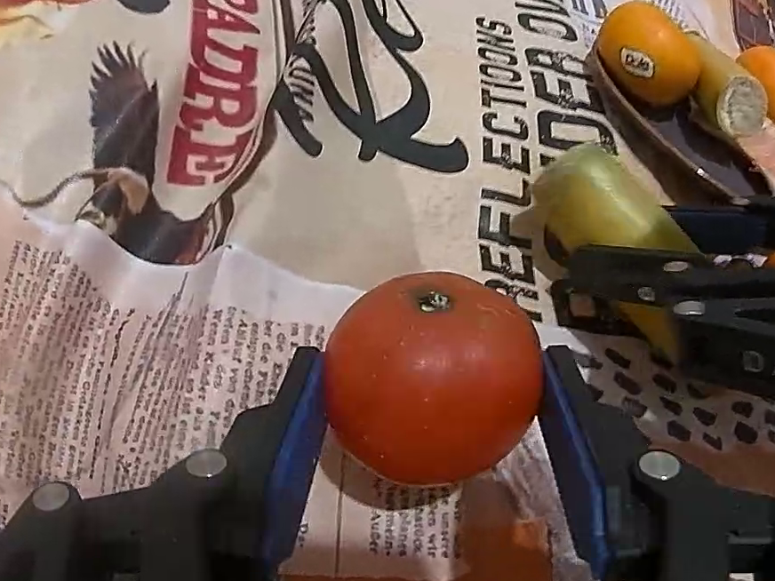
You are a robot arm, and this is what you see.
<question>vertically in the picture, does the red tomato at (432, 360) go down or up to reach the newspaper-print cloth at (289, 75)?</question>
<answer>Up</answer>
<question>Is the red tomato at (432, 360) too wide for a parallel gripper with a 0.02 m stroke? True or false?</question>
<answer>True</answer>
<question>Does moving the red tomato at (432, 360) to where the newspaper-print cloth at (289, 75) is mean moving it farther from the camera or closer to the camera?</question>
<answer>Farther</answer>
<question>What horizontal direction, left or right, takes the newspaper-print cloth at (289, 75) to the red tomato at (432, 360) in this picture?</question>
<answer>Right</answer>
